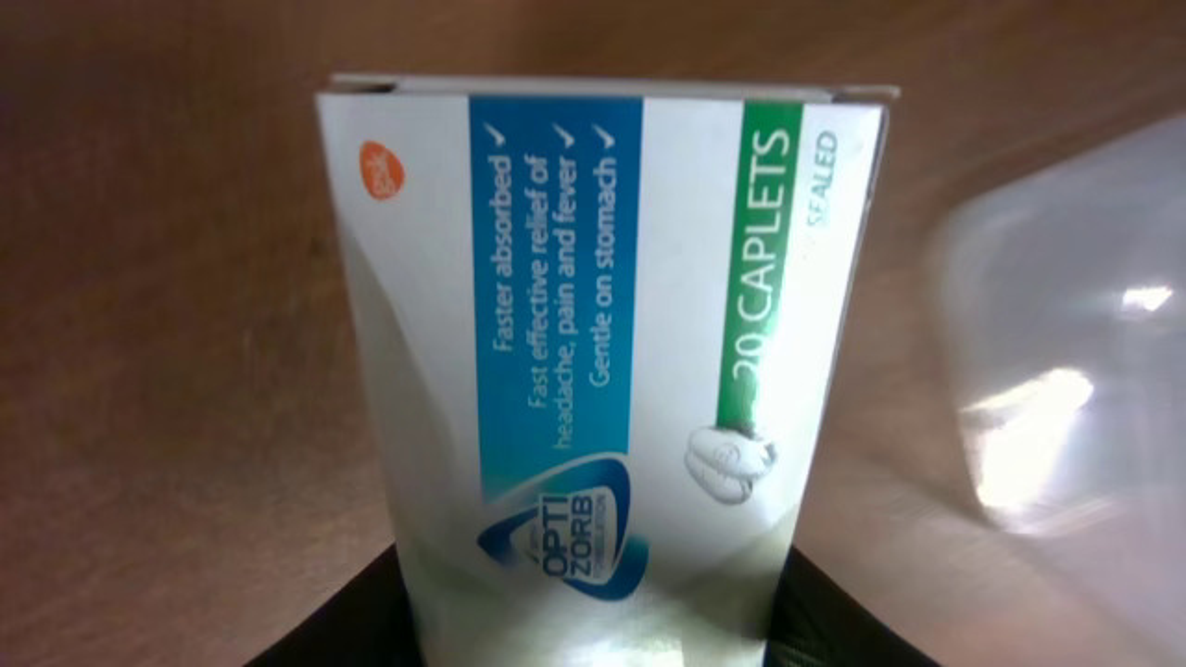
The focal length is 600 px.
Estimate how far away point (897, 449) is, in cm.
19.0
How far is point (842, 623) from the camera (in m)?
0.062
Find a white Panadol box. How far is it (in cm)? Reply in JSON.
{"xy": [603, 225], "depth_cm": 5.5}
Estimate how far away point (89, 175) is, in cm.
15.1
